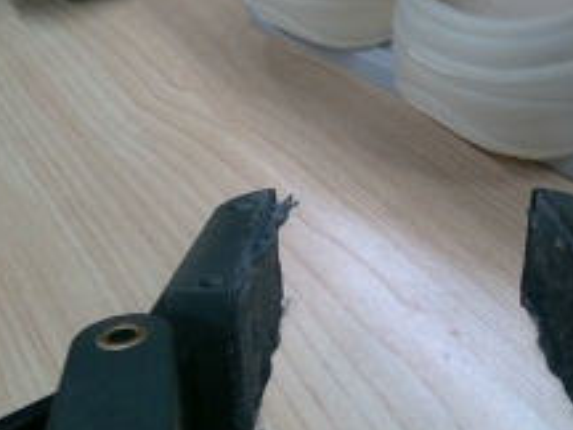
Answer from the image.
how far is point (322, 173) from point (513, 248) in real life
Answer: 7.8 centimetres
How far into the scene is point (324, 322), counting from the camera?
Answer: 18.9 centimetres
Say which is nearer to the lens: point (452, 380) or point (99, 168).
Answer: Point (452, 380)
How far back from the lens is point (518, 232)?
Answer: 18.9 centimetres
